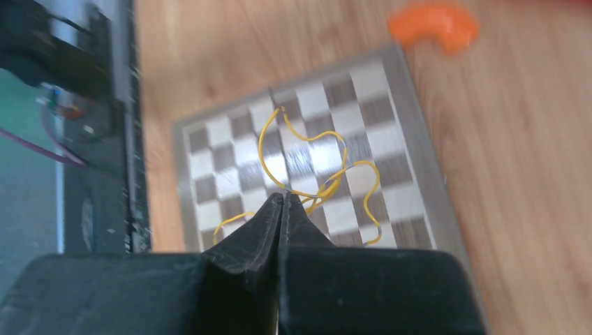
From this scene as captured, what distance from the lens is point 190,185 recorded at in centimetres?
35.7

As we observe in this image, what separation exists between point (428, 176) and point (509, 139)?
0.085 m

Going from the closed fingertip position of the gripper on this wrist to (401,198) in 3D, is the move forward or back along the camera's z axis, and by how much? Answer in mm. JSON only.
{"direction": "forward", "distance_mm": 130}

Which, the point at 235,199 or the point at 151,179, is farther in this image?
the point at 151,179

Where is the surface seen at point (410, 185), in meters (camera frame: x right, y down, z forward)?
(0.109, 0.019, 0.279)

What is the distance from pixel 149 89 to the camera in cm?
43.1

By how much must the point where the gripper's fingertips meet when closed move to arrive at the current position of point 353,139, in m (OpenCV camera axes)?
(0.067, -0.044, 0.151)

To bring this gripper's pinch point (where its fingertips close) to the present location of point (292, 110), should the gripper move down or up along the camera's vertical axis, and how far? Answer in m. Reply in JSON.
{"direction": "up", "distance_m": 0.078}

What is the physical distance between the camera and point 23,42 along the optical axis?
0.336m

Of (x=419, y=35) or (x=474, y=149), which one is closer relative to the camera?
(x=474, y=149)

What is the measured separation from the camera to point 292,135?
32.2 cm

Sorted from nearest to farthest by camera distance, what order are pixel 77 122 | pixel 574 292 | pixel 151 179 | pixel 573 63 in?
1. pixel 574 292
2. pixel 573 63
3. pixel 151 179
4. pixel 77 122

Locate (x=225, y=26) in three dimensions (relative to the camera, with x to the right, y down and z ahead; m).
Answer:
(-0.090, -0.188, 0.401)

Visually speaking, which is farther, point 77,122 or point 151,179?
point 77,122

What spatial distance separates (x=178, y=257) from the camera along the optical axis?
33 mm

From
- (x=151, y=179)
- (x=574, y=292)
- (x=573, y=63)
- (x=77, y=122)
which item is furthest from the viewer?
(x=77, y=122)

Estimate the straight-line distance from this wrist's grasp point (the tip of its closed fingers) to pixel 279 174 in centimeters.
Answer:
17.2

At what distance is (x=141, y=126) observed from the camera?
43.2 centimetres

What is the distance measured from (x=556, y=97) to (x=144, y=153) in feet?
1.572

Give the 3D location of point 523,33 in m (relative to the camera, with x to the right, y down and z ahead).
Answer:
(0.222, -0.127, 0.286)

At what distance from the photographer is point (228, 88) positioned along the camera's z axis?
0.386 m

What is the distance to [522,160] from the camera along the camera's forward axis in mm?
273

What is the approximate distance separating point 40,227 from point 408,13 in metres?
0.587

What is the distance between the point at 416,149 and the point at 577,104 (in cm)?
14.5

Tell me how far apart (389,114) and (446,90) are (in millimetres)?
67

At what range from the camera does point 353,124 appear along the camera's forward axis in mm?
303

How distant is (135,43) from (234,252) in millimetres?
489
